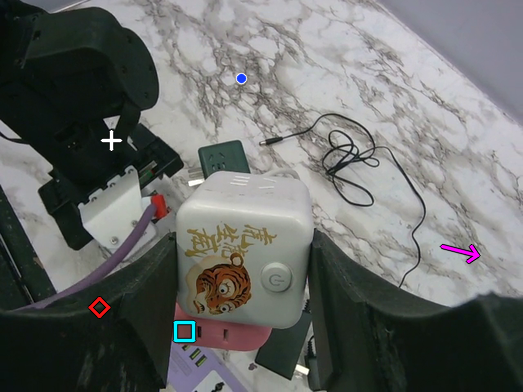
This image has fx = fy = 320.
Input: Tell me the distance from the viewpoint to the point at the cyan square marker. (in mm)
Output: approx. 150 millimetres
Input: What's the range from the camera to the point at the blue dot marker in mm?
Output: approx. 527 millimetres
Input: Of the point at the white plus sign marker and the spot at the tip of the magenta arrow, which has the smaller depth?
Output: the point at the white plus sign marker
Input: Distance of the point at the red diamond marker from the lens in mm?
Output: approx. 72 millimetres
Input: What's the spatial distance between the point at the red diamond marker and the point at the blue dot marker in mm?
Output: approx. 506 millimetres
